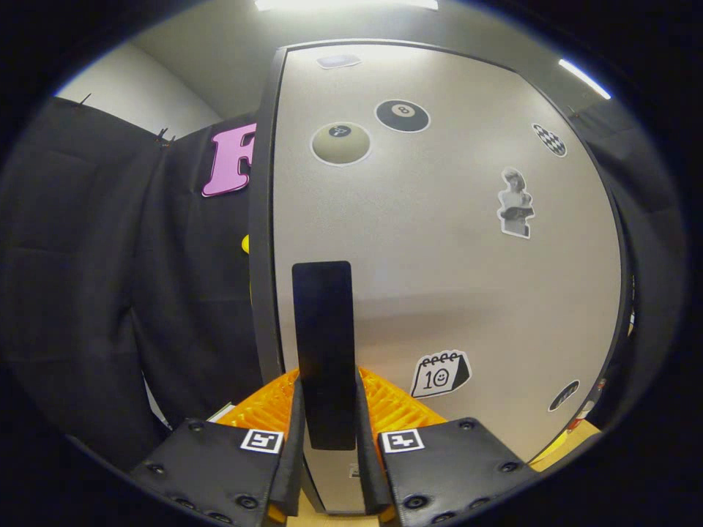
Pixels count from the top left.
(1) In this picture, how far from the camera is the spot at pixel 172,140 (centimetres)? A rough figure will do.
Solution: about 73 cm
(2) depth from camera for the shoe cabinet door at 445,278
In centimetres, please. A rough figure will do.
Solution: about 14 cm
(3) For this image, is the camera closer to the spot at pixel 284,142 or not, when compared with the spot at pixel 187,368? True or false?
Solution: true
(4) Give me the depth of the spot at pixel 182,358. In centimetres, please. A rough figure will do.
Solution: about 56 cm
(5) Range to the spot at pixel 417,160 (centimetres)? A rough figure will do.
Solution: about 15 cm
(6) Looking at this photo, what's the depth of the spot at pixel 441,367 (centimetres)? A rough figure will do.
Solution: about 14 cm
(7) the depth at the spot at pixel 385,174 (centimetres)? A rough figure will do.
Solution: about 14 cm
